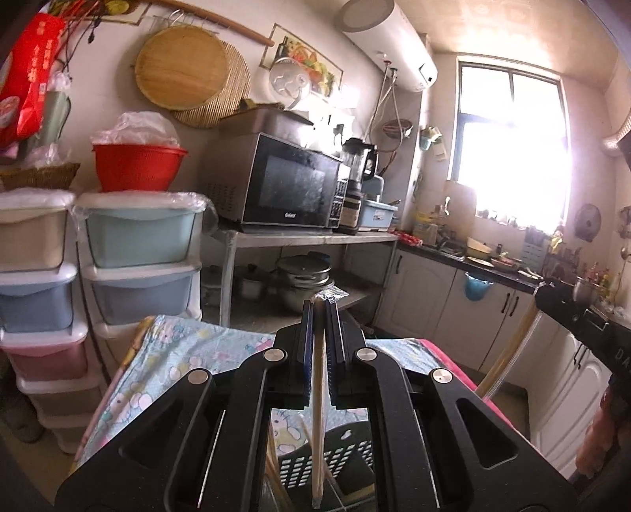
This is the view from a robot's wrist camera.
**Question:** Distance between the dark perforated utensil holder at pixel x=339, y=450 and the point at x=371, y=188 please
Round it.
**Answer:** 1.43 metres

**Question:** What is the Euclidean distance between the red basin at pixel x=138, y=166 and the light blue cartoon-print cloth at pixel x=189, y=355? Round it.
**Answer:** 0.43 metres

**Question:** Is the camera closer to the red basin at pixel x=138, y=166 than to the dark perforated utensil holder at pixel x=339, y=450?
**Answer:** Nope

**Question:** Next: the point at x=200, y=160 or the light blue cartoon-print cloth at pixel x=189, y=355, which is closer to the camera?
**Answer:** The light blue cartoon-print cloth at pixel x=189, y=355

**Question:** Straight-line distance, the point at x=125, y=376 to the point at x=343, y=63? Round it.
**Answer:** 1.76 metres

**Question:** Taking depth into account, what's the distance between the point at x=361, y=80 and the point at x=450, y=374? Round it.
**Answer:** 1.80 metres

